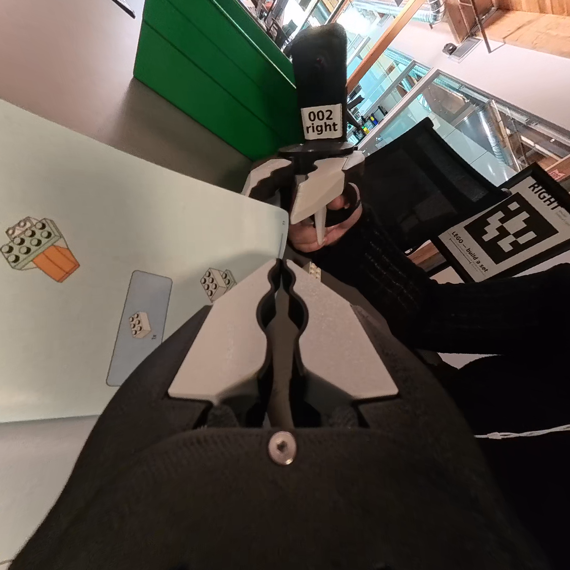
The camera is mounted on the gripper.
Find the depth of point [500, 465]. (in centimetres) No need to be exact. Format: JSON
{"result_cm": 23}
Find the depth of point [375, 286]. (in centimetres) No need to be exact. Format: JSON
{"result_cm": 34}
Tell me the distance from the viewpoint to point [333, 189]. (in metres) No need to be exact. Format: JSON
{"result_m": 0.16}
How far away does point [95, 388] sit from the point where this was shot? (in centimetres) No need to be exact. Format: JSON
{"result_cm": 10}
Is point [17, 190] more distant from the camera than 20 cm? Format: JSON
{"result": false}
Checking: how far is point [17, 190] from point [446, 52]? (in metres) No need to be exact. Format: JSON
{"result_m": 7.32}
